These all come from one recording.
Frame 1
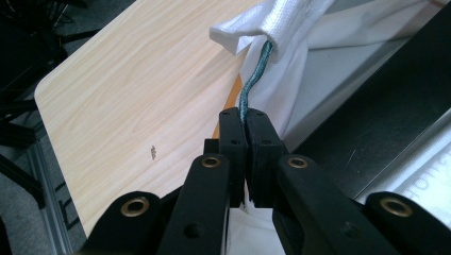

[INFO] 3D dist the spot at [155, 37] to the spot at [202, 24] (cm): 6.6
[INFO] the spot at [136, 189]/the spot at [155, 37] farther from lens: spot at [155, 37]
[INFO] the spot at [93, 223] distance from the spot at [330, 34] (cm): 31.4
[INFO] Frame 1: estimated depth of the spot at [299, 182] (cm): 6.7
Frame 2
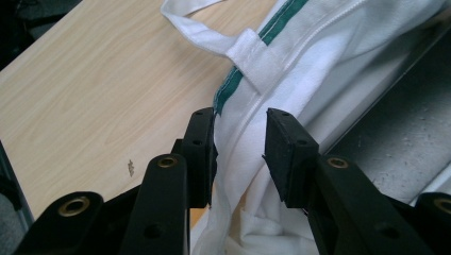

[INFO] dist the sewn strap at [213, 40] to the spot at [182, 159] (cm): 10.7
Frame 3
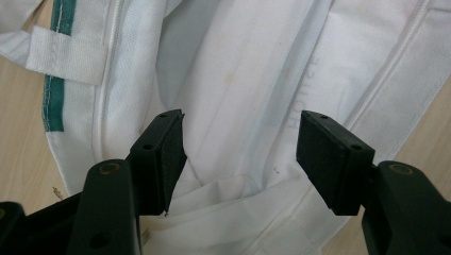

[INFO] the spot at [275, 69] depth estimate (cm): 18.2
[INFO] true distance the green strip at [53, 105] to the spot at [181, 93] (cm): 9.2
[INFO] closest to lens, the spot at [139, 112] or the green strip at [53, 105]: green strip at [53, 105]
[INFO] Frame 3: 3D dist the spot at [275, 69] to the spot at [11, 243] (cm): 17.3
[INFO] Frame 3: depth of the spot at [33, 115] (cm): 22.4
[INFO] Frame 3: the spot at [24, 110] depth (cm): 22.6
